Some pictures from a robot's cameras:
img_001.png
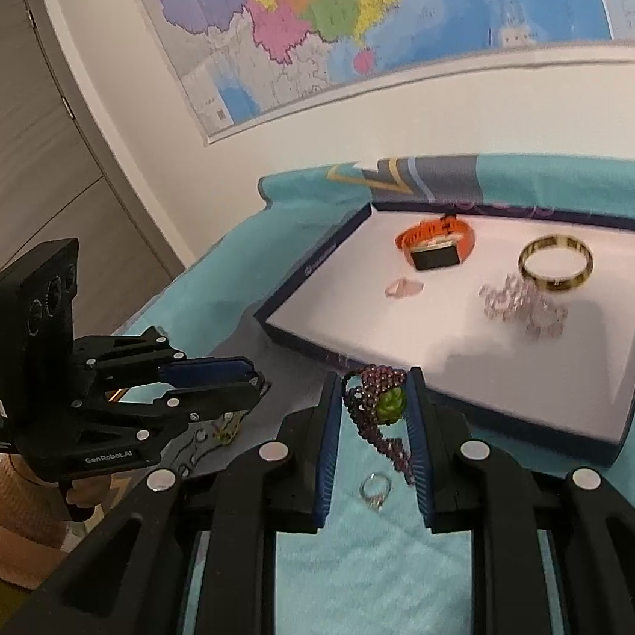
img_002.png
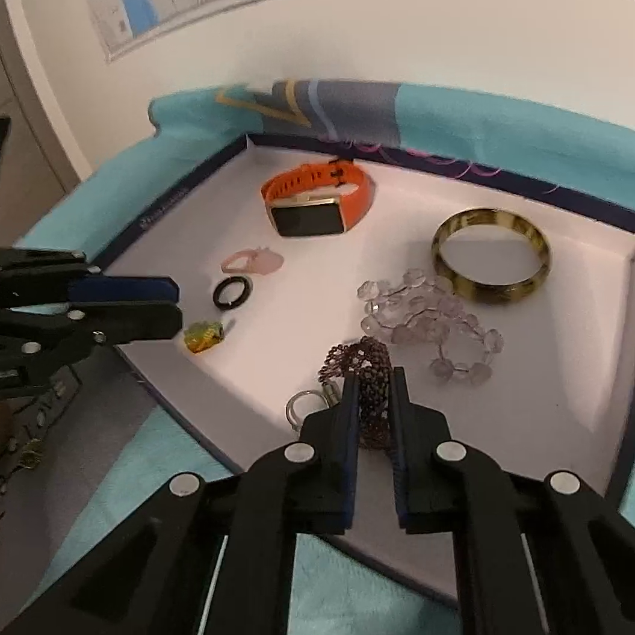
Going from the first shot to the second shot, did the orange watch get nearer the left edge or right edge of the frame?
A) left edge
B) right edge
A
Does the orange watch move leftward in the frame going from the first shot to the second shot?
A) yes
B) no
A
